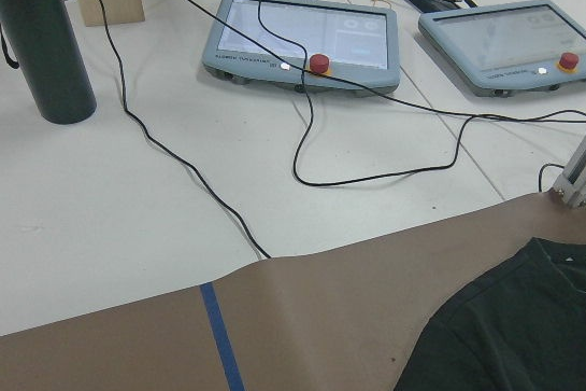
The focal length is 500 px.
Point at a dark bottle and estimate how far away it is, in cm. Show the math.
Location: (34, 18)
Endpoints: (18, 60), (75, 42)
Size in the image = sqrt((75 - 18)^2 + (60 - 42)^2) = 60 px
Real size ≈ 6.8 cm
Depth = focal length * real size / size in the image = 500 * 6.8 / 60 = 56.7 cm
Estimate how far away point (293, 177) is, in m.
0.651
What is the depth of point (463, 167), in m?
0.703
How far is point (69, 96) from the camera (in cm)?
63.6
